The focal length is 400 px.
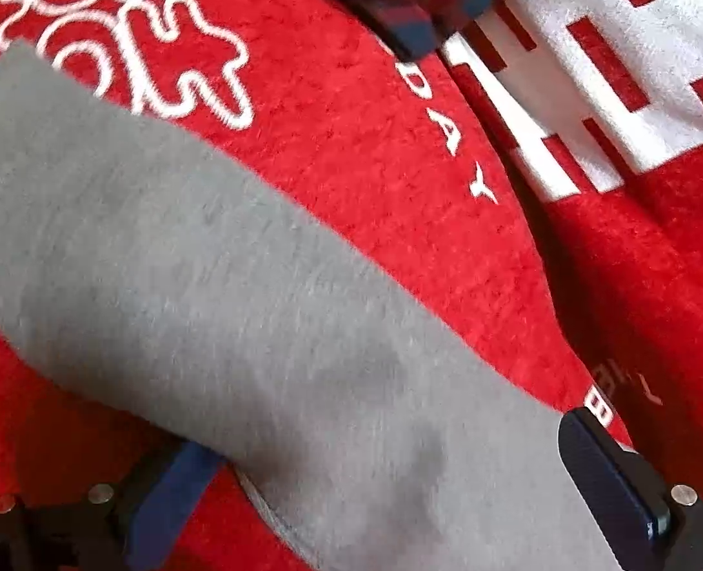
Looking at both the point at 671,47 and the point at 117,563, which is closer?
the point at 117,563

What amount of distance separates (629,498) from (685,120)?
0.823 feet

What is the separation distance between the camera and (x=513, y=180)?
270mm

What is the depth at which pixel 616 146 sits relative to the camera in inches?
8.79

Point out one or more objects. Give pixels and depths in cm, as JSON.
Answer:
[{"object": "red blanket", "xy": [676, 304], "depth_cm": 21.7}]

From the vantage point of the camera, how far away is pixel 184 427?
9.4 centimetres

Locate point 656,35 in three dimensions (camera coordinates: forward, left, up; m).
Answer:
(0.162, -0.192, 0.165)

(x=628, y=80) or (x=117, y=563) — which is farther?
(x=628, y=80)

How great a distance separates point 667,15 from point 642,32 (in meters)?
0.027

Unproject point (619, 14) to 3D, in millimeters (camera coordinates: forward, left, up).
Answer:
(169, -168, 178)

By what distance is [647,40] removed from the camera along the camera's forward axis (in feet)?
0.549

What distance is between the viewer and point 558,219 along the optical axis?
25.1cm

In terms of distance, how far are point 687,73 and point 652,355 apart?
21.0cm

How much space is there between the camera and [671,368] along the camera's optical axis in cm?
22.8

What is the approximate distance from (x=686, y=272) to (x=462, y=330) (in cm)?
19.4

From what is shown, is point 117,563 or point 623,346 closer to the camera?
point 117,563

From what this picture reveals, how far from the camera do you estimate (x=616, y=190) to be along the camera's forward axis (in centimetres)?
24.0

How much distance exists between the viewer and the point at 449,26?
22.8 centimetres
